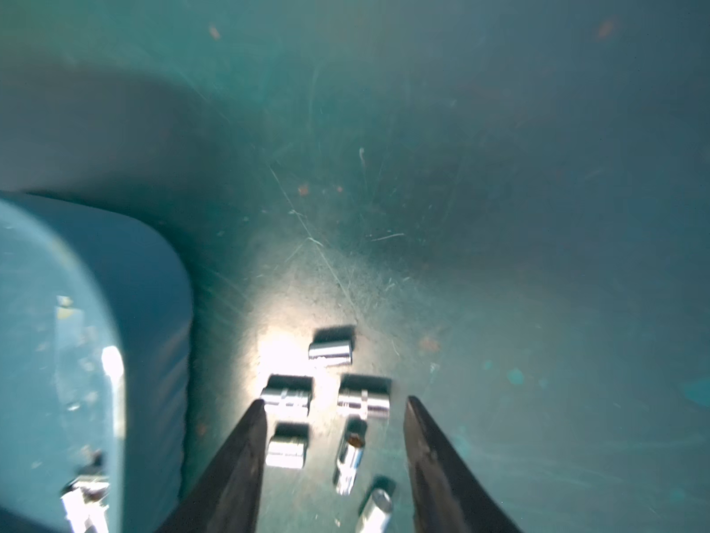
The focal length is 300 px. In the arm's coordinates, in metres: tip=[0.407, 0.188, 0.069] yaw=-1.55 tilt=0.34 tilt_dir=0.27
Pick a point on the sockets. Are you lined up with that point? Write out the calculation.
Sockets: at (329, 351)
Spot straight below the gripper: (339, 352)
Offset right in the picture ≈ -0.005 m
Offset up in the picture ≈ 0.000 m
Picture right, in the arm's axes = (cos(yaw), sin(yaw)) = (cos(-1.55), sin(-1.55)) = (0.021, -1.000)
Picture up, in the arm's axes = (-sin(yaw), cos(yaw)) = (1.000, 0.021)
Move = offset right * picture right + offset up * picture up = -0.005 * (0.021, -1.000) + 0.000 * (1.000, 0.021) = (0.000, 0.005) m
Target = tip + move = (0.407, 0.188) + (0.000, 0.005) = (0.407, 0.193) m
Length of the move = sqrt(0.000^2 + 0.005^2) = 0.005 m
Lined up (within 0.02 m)? 0.005 < 0.02, so yes
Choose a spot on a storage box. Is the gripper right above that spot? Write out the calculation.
Storage box: at (151, 295)
Spot straight below the gripper: (339, 352)
Offset right in the picture ≈ -0.071 m
Offset up in the picture ≈ 0.033 m
Picture right, in the arm's axes = (cos(yaw), sin(yaw)) = (cos(-1.55), sin(-1.55)) = (0.021, -1.000)
Picture up, in the arm's axes = (-sin(yaw), cos(yaw)) = (1.000, 0.021)
Move = offset right * picture right + offset up * picture up = -0.071 * (0.021, -1.000) + 0.033 * (1.000, 0.021) = (0.032, 0.072) m
Target = tip + move = (0.407, 0.188) + (0.032, 0.072) = (0.439, 0.260) m
Length of the move = sqrt(0.032^2 + 0.072^2) = 0.079 m
Lined up (within 0.02 m)? 0.079 >= 0.02, so no
